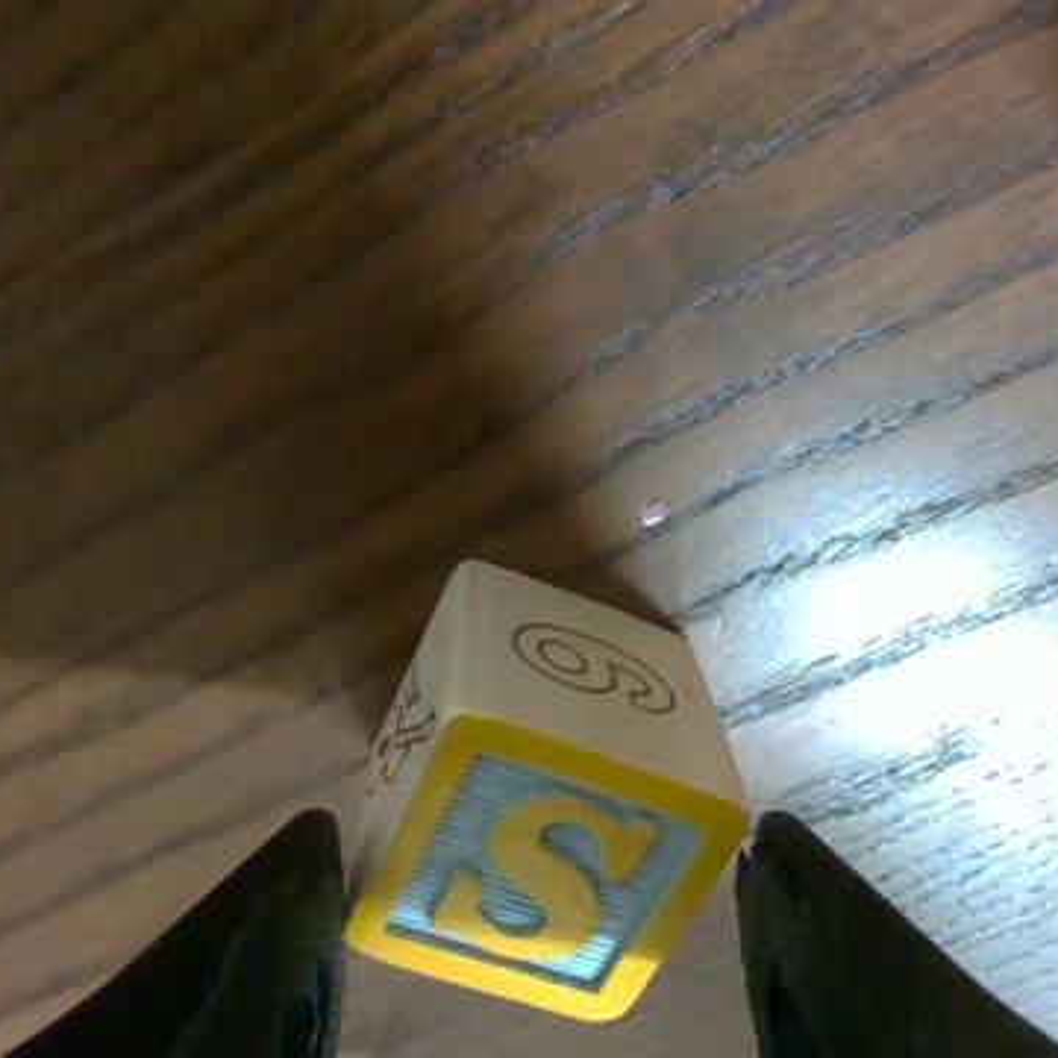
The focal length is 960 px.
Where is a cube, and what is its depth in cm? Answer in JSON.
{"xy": [551, 821], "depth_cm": 8.7}
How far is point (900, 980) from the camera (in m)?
0.06
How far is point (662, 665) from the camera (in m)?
0.10
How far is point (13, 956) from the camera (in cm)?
12.8
